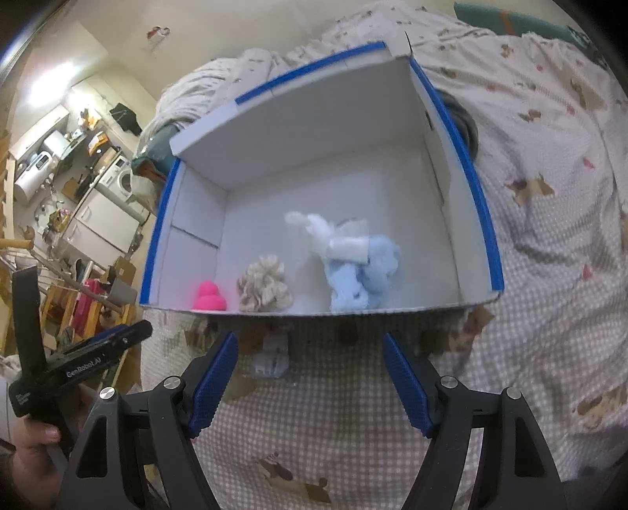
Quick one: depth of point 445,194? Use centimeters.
21.2 centimeters
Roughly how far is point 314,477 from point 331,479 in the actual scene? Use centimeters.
1.6 centimeters
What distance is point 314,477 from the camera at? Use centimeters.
15.6 centimeters
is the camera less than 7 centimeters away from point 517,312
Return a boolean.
false
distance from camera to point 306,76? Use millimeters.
359 millimeters
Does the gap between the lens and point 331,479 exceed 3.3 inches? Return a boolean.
true
